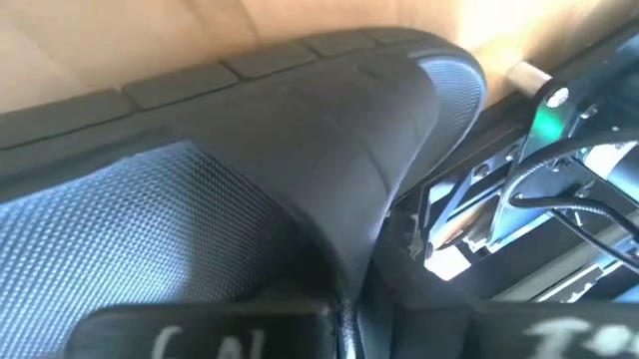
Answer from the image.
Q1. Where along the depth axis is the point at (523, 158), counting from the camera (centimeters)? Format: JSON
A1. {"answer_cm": 18.7}

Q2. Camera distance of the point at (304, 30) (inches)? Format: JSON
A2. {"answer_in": 3.8}

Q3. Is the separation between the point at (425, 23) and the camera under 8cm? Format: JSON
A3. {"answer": false}

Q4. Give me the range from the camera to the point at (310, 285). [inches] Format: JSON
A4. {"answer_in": 2.3}

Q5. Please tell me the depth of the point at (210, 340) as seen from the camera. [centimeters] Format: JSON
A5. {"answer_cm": 3.6}

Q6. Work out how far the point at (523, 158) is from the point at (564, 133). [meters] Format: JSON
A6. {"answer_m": 0.027}

